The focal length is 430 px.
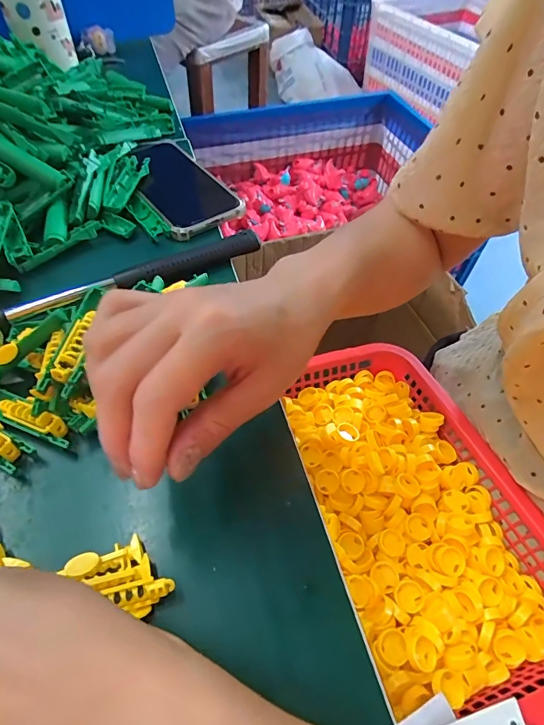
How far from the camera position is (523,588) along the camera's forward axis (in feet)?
0.992

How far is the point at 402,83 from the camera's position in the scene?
188.8cm

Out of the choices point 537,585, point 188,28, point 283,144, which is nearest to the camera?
point 537,585

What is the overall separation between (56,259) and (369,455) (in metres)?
0.309

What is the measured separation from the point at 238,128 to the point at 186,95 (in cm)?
18.5

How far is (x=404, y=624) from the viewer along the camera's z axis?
28.1 centimetres

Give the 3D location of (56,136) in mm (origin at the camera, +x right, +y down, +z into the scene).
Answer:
(-191, -201, 378)

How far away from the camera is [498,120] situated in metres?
0.241

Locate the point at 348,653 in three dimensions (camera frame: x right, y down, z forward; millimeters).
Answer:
(39, 148, 217)

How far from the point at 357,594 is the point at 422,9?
8.329 feet

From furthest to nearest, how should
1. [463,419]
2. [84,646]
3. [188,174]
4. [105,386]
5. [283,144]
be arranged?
[283,144], [188,174], [463,419], [105,386], [84,646]

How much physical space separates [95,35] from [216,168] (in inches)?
26.20

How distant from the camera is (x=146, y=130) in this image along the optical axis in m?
0.479

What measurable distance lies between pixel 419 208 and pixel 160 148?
1.033 feet

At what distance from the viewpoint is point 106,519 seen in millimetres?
260

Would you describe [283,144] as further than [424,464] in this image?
Yes

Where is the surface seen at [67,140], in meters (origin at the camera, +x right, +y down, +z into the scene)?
(-0.184, -0.200, 0.384)

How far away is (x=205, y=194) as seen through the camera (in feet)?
1.371

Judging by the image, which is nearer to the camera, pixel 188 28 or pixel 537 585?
pixel 537 585

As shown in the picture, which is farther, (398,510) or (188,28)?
(188,28)

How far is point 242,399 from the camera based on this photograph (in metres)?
0.197

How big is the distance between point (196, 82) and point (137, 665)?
1.395 m

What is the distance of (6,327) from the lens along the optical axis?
316 mm
